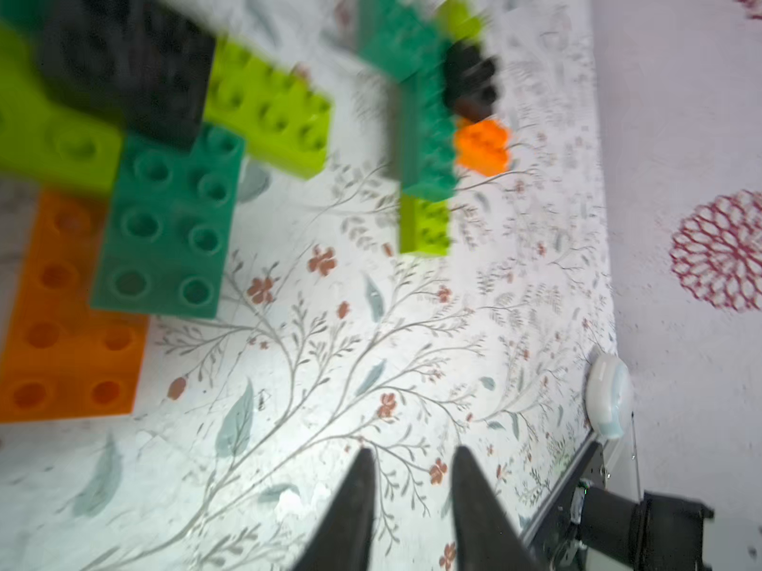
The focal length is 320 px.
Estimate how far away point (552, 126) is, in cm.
41.3
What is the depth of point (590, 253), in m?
0.489
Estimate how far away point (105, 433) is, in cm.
11.5
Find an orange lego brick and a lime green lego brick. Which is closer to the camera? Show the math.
Orange lego brick: at (70, 361), depth ≈ 9.1 cm
Lime green lego brick: at (423, 217), depth ≈ 20.9 cm
Comparison: 9.1 < 20.9
Closer to the camera: orange lego brick
